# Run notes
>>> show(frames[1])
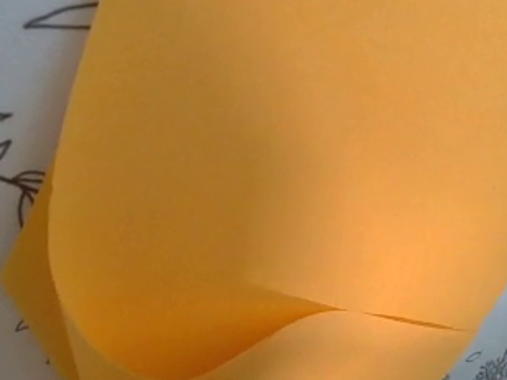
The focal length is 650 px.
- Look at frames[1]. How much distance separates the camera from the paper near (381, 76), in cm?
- 7.6 cm
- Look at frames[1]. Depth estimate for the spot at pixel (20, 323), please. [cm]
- 6.2 cm
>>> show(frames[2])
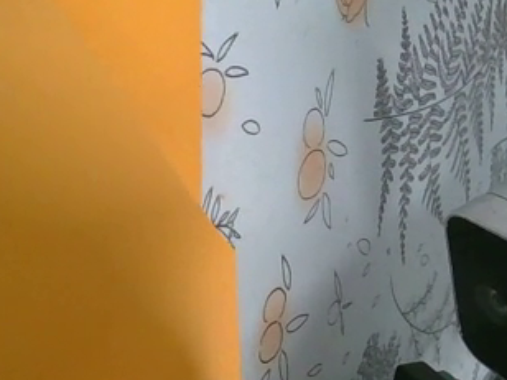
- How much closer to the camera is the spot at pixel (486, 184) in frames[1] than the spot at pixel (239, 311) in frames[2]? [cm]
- 2.1 cm
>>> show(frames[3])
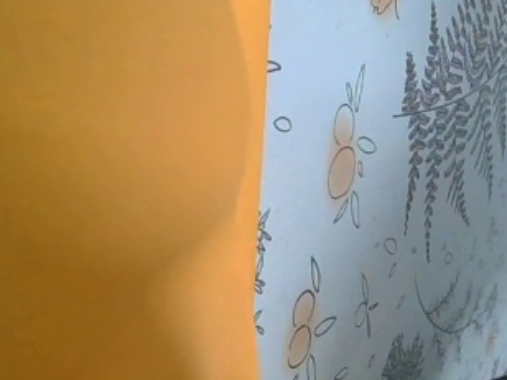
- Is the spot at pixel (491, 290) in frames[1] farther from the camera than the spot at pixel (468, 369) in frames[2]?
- no
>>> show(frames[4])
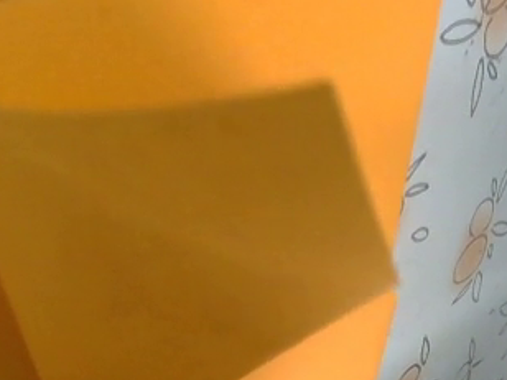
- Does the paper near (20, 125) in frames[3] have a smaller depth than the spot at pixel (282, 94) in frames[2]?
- yes
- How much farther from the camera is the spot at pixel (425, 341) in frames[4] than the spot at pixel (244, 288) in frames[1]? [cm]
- 6.2 cm
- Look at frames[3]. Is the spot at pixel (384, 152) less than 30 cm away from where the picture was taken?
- yes
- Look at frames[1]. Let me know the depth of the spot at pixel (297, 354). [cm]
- 9.3 cm
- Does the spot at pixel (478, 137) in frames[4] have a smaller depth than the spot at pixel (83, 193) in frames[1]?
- no
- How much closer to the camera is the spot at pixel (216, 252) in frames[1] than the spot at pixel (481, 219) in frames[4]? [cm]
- 6.5 cm
